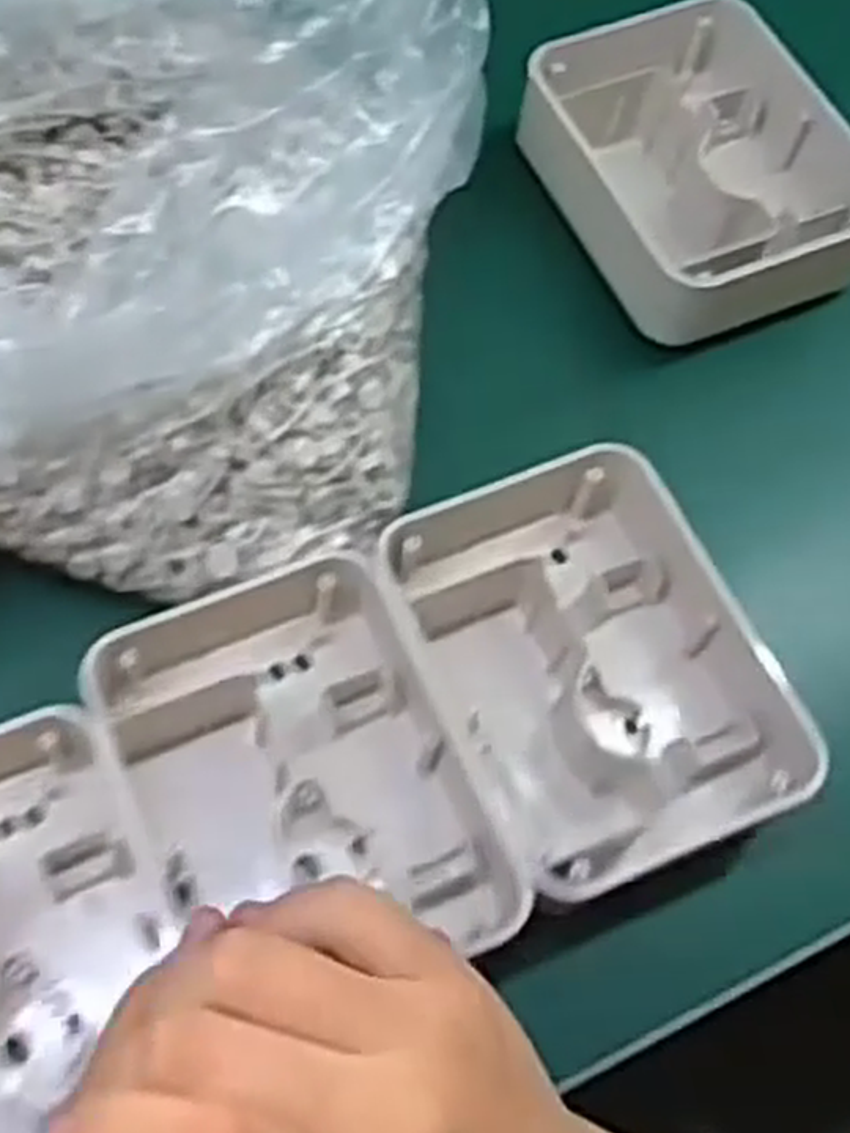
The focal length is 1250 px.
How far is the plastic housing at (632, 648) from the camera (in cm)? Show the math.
Opposite edges: (510, 478), (700, 855)
Physical size ≈ 13.7 cm
Size in the image = √((700 - 510)² + (855 - 478)²) = 422 px
Distance = focal length × physical size / size in the image = 1250 × 13.7 / 422 = 40.6 cm
